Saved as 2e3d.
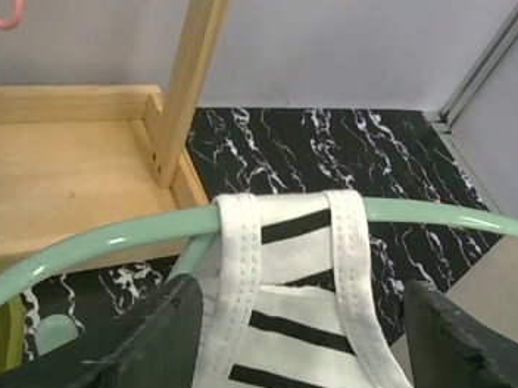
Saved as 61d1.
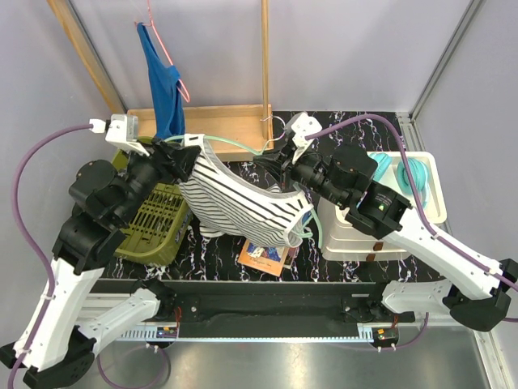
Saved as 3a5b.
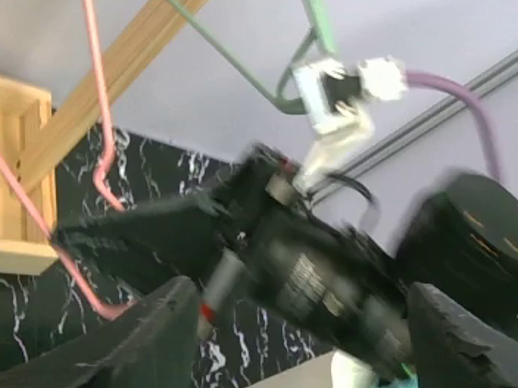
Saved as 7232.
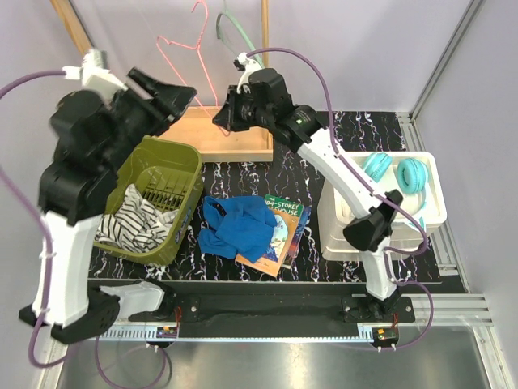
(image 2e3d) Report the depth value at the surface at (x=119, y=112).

Roughly 0.776 m.

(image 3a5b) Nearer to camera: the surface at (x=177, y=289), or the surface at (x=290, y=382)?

The surface at (x=177, y=289).

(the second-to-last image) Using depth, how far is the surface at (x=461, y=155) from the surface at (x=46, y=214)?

Roughly 0.675 m.

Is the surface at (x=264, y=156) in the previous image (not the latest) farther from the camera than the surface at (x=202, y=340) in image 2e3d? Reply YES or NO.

YES.

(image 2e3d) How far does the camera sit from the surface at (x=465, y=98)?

Roughly 1.068 m.

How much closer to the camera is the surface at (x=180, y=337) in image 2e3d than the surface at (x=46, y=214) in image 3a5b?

0.558 m.

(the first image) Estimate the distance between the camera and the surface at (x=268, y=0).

Roughly 0.767 m.

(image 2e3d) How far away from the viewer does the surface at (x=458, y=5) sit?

Roughly 0.895 m.

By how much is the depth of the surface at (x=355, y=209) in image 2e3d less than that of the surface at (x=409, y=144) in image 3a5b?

0.900 m.

